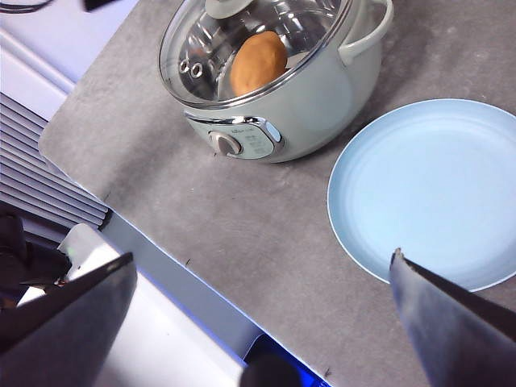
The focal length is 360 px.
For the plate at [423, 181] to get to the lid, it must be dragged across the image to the left.
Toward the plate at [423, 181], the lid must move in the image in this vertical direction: down.
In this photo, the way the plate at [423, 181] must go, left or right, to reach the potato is left.
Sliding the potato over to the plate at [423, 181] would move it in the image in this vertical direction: down.
